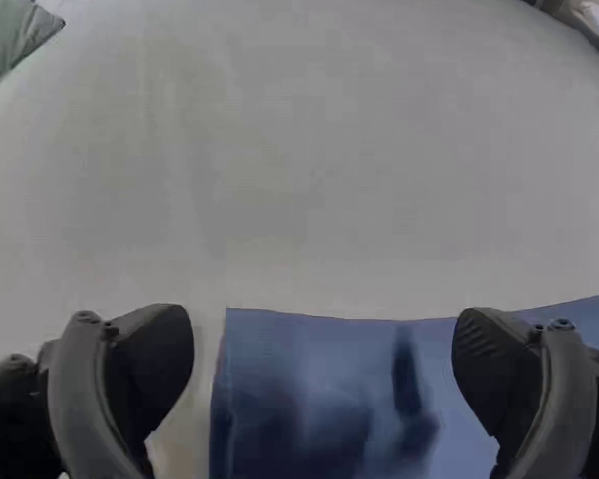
[INFO] pixel (357, 315) distance from lens: 151 mm
[INFO] pixel (142, 254) depth estimate: 154 mm
[INFO] pixel (287, 182) distance from lens: 180 mm
[INFO] viewer distance to pixel (430, 220): 177 mm
